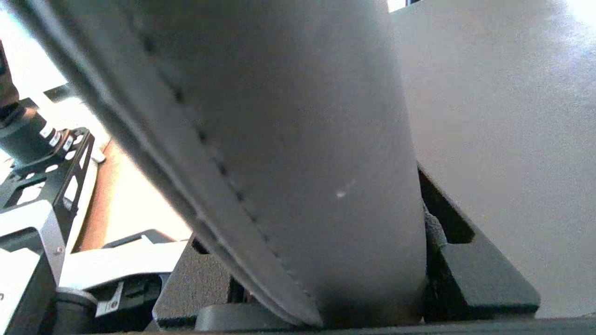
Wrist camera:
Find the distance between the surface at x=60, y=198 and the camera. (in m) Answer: 0.491
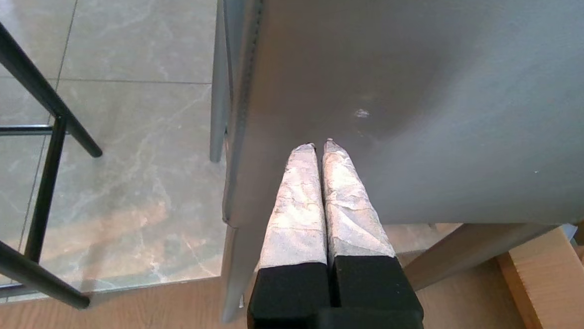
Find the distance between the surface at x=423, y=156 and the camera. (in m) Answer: 0.192
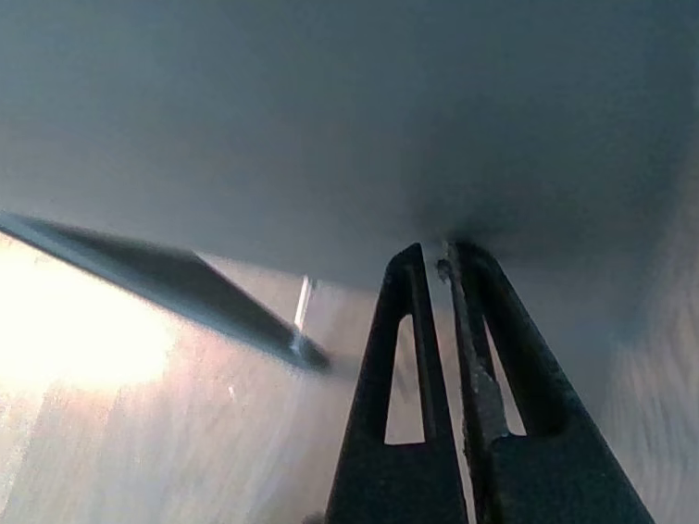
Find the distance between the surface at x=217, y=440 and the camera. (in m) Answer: 0.800
